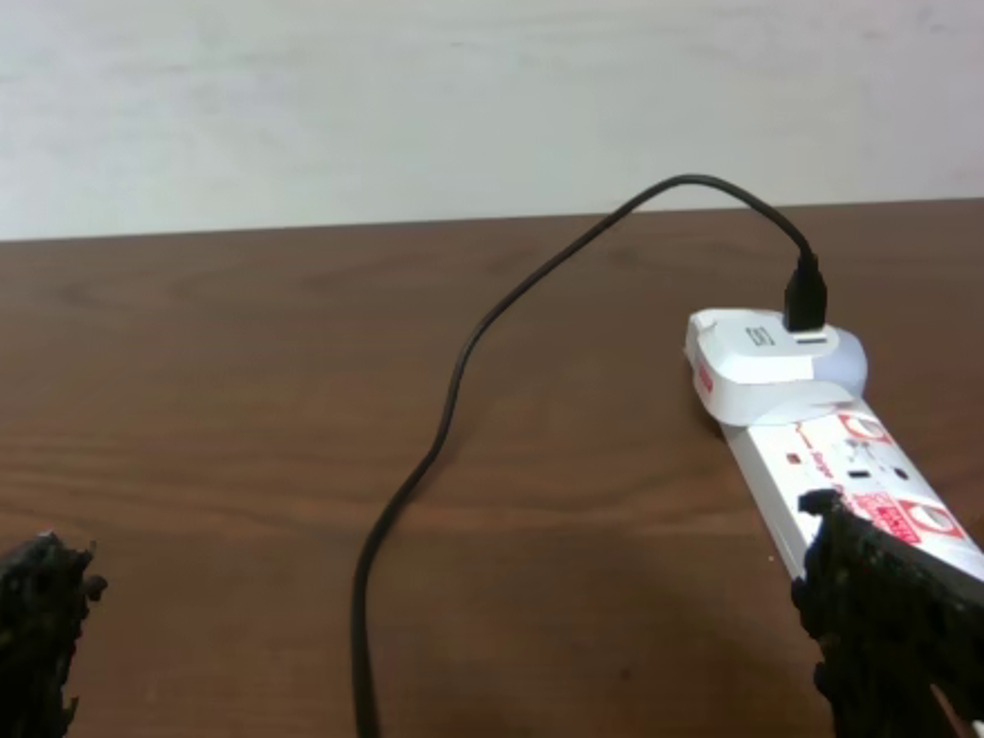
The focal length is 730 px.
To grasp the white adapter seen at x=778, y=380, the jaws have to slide right.
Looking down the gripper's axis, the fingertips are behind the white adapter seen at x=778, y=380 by 21 centimetres.
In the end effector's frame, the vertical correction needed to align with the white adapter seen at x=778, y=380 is 8 centimetres down.
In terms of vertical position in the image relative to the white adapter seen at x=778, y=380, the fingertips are further down.
